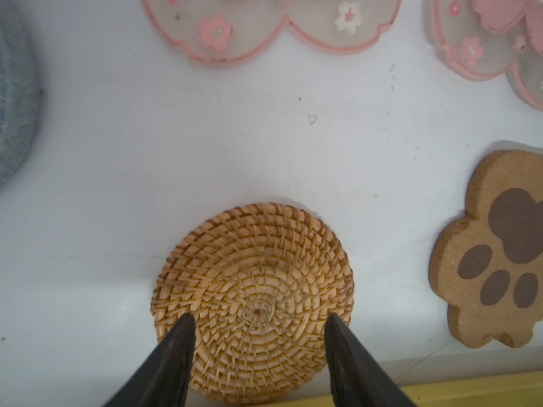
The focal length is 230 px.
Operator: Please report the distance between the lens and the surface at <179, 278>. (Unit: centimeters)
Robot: 10.9 centimetres
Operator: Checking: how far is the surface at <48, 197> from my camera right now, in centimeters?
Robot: 9.5 centimetres
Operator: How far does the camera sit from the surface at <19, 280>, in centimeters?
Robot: 9.8 centimetres
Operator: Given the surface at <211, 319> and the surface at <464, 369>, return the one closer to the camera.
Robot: The surface at <211, 319>
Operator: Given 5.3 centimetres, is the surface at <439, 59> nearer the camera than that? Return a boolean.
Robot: False
